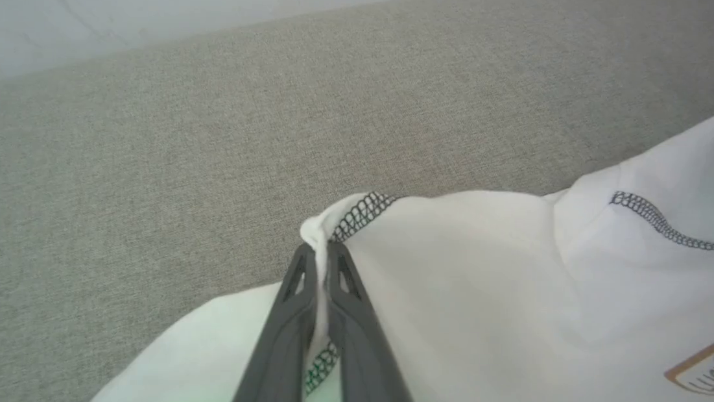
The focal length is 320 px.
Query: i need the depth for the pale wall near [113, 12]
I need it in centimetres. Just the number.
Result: 31.4
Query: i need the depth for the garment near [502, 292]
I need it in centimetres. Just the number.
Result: 14.1
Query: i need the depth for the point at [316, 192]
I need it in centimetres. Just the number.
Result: 16.9
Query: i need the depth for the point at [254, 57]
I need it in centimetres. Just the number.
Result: 22.6
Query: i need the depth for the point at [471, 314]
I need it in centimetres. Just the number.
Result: 13.5
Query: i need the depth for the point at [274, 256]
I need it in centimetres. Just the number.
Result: 15.1
